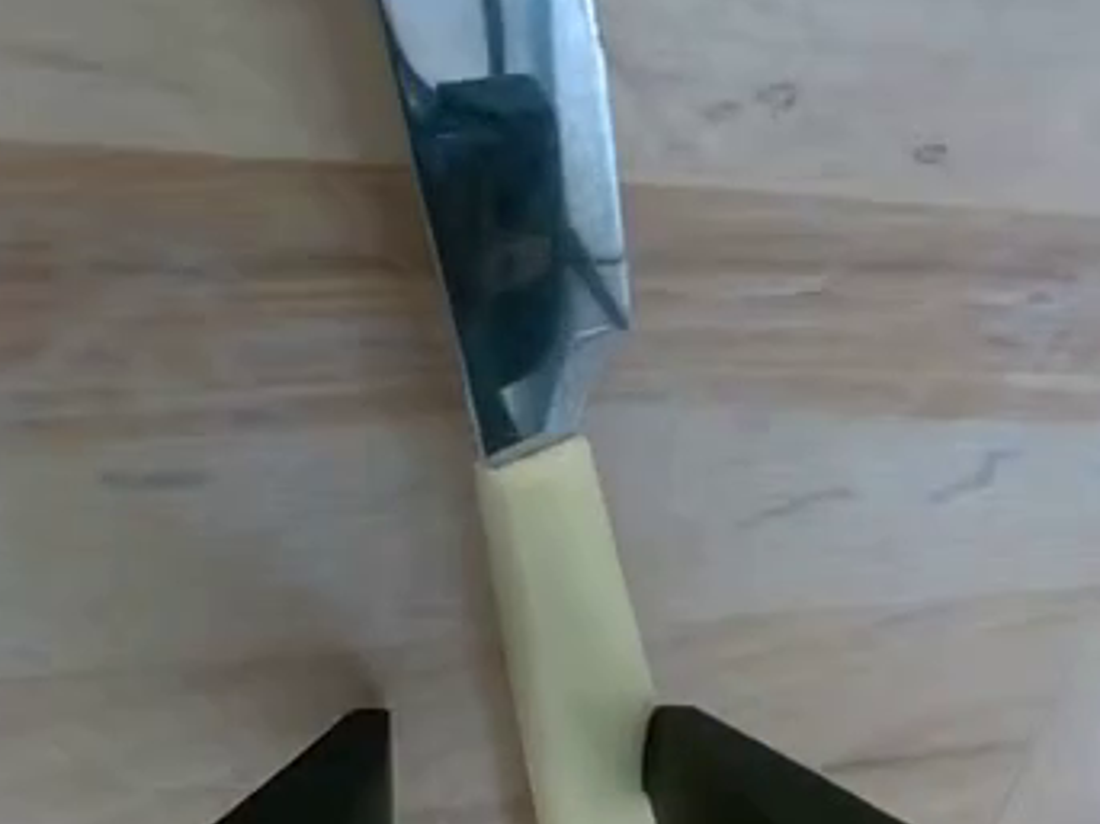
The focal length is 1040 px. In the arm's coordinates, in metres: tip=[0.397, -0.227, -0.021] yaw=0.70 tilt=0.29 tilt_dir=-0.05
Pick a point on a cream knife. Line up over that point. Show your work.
Cream knife: at (588, 774)
Spot straight below the gripper: (514, 740)
Offset right in the image ~ 0.002 m
Offset up in the image ~ 0.009 m, ignoring height (the point only appears below the landing spot because of the viewpoint)
Image right, in the arm's axes = (cos(yaw), sin(yaw)) = (cos(0.70), sin(0.70)) = (0.765, 0.644)
Image up, in the arm's axes = (-sin(yaw), cos(yaw)) = (-0.644, 0.765)
Move = offset right * image right + offset up * image up = 0.002 * (0.765, 0.644) + 0.009 * (-0.644, 0.765) = (-0.004, 0.008) m
Target = tip + move = (0.397, -0.227) + (-0.004, 0.008) = (0.393, -0.219) m
Distance to move = sqrt((-0.004)**2 + 0.008**2) = 0.009 m
Lined up to begin with (within 0.02 m)? 0.009 < 0.02, so yes
